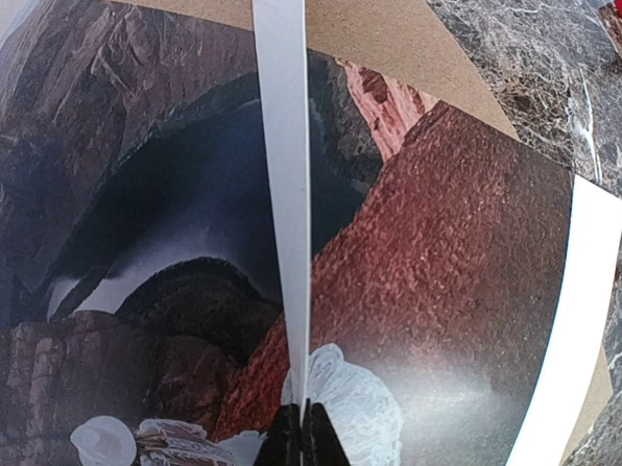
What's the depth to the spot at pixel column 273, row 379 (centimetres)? Maybe 10.3 centimetres.
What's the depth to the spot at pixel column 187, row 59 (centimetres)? Maybe 10.0 centimetres.
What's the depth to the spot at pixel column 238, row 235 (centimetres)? Maybe 10.3 centimetres.
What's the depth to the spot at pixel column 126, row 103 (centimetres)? Maybe 9.5 centimetres.
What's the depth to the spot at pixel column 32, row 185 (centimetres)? Maybe 8.7 centimetres.
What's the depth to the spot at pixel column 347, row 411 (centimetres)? Maybe 10.9 centimetres.
